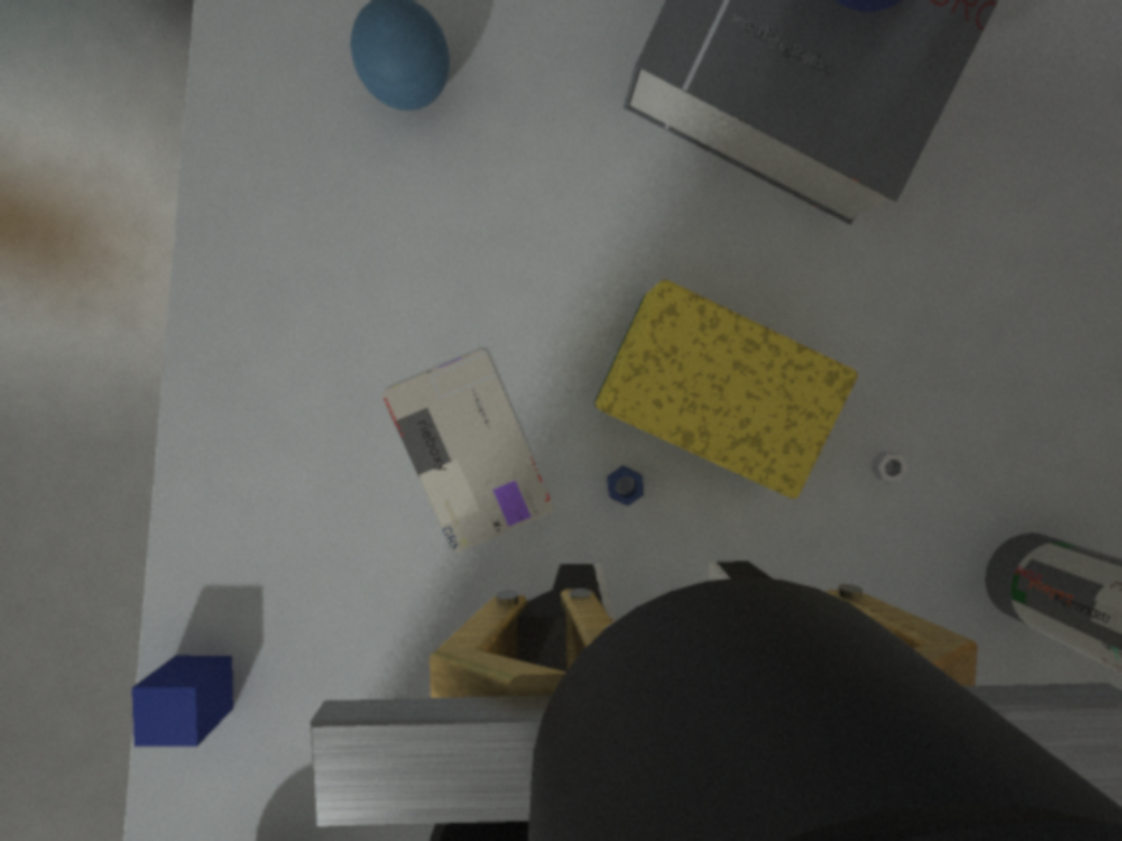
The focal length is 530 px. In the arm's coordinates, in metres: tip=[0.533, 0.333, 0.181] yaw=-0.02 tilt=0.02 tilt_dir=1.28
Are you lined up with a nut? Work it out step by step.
Nut: pixel (630, 496)
Where the gripper would land: (603, 495)
Error right in the picture ~ 0.012 m
Error up in the picture ~ 0.001 m
Picture right, in the arm's axes = (cos(yaw), sin(yaw)) = (cos(-0.02), sin(-0.02)) = (1.000, -0.020)
Picture up, in the arm's axes = (-sin(yaw), cos(yaw)) = (0.020, 1.000)
Move = error right * picture right + error up * picture up = 0.012 * (1.000, -0.020) + 0.001 * (0.020, 1.000) = (0.012, 0.001) m
New position = tip + move = (0.533, 0.333) + (0.012, 0.001) = (0.545, 0.334) m
Length of the move = sqrt(0.012**2 + 0.001**2) = 0.012 m
Lined up (within 0.02 m)? 0.012 < 0.02, so yes
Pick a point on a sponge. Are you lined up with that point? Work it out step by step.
Sponge: pixel (725, 388)
Where the gripper would land: (603, 495)
Error right in the picture ~ 0.046 m
Error up in the picture ~ 0.052 m
Picture right, in the arm's axes = (cos(yaw), sin(yaw)) = (cos(-0.02), sin(-0.02)) = (1.000, -0.020)
Picture up, in the arm's axes = (-sin(yaw), cos(yaw)) = (0.020, 1.000)
Move = error right * picture right + error up * picture up = 0.046 * (1.000, -0.020) + 0.052 * (0.020, 1.000) = (0.047, 0.051) m
New position = tip + move = (0.533, 0.333) + (0.047, 0.051) = (0.580, 0.384) m
Length of the move = sqrt(0.047**2 + 0.051**2) = 0.069 m
Lined up (within 0.02 m)? 0.069 >= 0.02, so no
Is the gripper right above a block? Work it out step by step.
Block: pixel (183, 701)
Where the gripper would land: (603, 495)
Error right in the picture ~ -0.188 m
Error up in the picture ~ -0.083 m
Picture right, in the arm's axes = (cos(yaw), sin(yaw)) = (cos(-0.02), sin(-0.02)) = (1.000, -0.020)
Picture up, in the arm's axes = (-sin(yaw), cos(yaw)) = (0.020, 1.000)
Move = error right * picture right + error up * picture up = -0.188 * (1.000, -0.020) + (-0.083) * (0.020, 1.000) = (-0.190, -0.079) m
New position = tip + move = (0.533, 0.333) + (-0.190, -0.079) = (0.343, 0.254) m
Length of the move = sqrt((-0.190)**2 + (-0.079)**2) = 0.206 m
Lined up (within 0.02 m)? 0.206 >= 0.02, so no
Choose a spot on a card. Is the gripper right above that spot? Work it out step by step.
Card: pixel (468, 450)
Where the gripper would land: (603, 495)
Error right in the picture ~ -0.065 m
Error up in the picture ~ 0.023 m
Picture right, in the arm's axes = (cos(yaw), sin(yaw)) = (cos(-0.02), sin(-0.02)) = (1.000, -0.020)
Picture up, in the arm's axes = (-sin(yaw), cos(yaw)) = (0.020, 1.000)
Move = error right * picture right + error up * picture up = -0.065 * (1.000, -0.020) + 0.023 * (0.020, 1.000) = (-0.065, 0.024) m
New position = tip + move = (0.533, 0.333) + (-0.065, 0.024) = (0.468, 0.357) m
Length of the move = sqrt((-0.065)**2 + 0.024**2) = 0.069 m
Lined up (within 0.02 m)? 0.069 >= 0.02, so no
